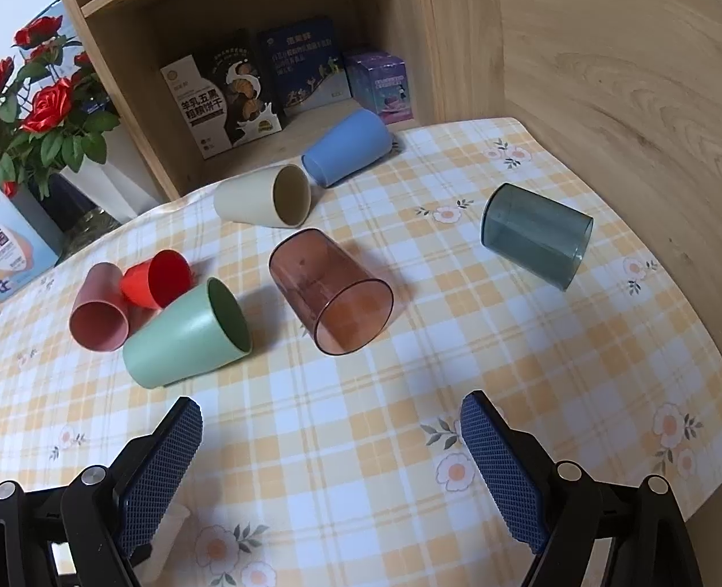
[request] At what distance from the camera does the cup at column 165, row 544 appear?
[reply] 0.18 m.
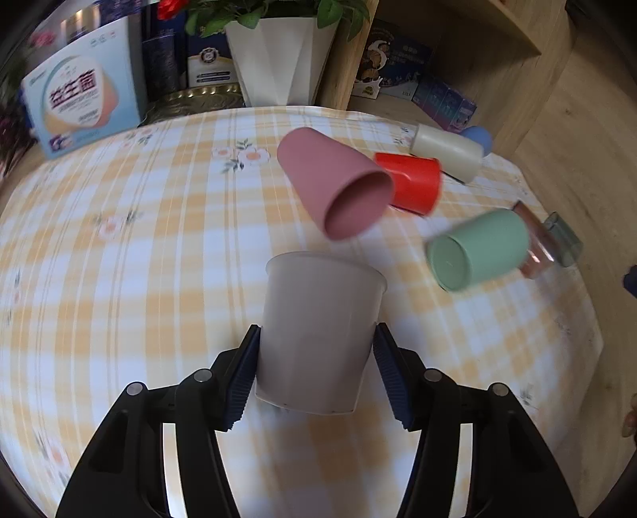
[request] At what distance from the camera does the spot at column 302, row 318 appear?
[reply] 0.09 m.
